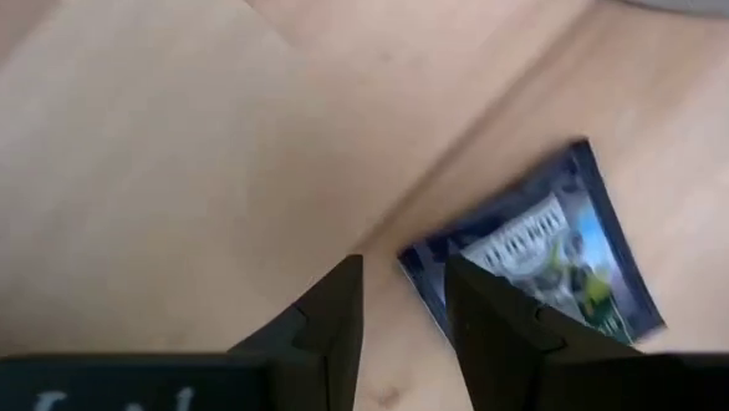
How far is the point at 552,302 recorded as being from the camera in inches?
4.88

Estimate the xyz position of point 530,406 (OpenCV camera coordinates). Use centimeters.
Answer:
(2.5, 3.1, 6.1)

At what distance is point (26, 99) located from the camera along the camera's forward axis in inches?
3.58

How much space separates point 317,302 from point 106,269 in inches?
2.42

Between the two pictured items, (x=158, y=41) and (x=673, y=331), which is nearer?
(x=158, y=41)

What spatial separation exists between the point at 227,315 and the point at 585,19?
12.8cm

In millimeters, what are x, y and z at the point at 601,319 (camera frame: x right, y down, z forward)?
(77, 37, 128)

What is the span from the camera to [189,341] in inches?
4.31

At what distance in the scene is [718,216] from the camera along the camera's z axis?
13.3 cm

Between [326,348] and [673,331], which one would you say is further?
[673,331]

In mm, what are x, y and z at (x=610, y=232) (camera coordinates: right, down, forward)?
(76, 8, 122)

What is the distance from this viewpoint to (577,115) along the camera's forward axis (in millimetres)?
116

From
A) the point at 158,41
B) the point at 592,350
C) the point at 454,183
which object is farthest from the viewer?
the point at 454,183

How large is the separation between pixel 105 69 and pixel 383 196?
2.89 inches

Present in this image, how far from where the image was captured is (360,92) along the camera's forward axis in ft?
0.339

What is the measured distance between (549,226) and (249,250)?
86 millimetres

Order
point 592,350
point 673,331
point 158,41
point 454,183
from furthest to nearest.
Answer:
point 673,331 → point 454,183 → point 158,41 → point 592,350

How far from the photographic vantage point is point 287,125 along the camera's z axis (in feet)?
0.335

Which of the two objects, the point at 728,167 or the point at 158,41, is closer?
the point at 158,41

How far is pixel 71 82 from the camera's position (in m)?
0.092

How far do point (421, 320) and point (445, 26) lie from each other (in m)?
0.082

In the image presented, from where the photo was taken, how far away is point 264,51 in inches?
3.84

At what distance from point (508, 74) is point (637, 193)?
0.059m
